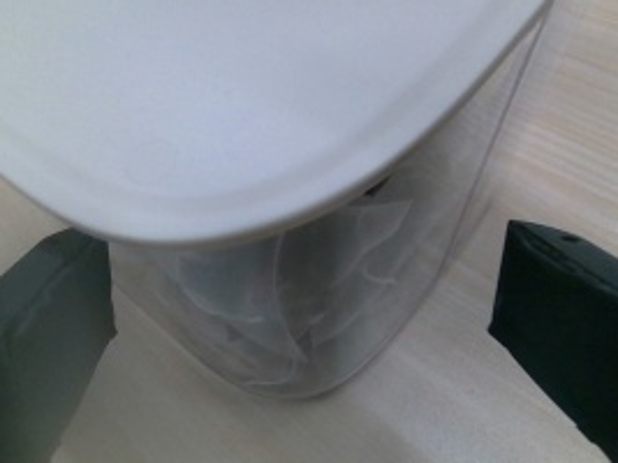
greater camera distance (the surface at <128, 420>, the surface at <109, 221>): surface at <128, 420>
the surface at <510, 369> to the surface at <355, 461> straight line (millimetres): 58
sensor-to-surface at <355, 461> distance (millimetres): 153
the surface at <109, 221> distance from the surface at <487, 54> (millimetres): 61
